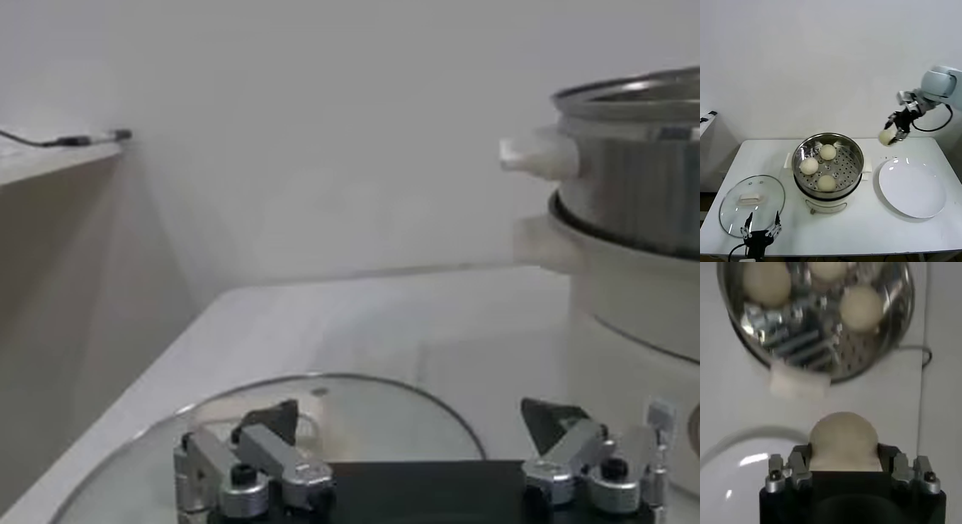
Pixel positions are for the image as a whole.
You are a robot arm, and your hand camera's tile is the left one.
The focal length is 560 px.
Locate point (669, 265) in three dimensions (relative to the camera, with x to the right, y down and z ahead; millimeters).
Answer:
(158, 2, 267)

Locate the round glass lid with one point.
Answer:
(121, 489)

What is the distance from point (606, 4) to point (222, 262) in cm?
55.5

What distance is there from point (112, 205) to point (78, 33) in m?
0.21

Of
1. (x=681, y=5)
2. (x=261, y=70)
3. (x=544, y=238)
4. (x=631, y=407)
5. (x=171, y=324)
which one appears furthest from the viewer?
(x=171, y=324)

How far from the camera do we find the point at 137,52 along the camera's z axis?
701mm

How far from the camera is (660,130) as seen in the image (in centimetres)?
25.5

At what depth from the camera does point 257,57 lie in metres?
0.68

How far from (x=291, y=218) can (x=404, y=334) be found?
25.3 centimetres

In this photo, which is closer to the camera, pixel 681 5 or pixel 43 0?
pixel 681 5

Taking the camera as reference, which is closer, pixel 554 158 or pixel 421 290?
pixel 554 158

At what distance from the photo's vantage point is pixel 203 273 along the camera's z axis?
77.5 centimetres

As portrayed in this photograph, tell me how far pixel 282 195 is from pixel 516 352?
371mm

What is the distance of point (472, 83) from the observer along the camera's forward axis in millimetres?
644

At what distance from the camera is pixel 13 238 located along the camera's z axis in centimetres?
79.9

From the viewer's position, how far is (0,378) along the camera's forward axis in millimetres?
876

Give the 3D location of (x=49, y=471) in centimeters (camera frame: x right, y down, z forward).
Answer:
(-22.5, 15.9, 42.6)

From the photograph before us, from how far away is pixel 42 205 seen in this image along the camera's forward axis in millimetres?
779
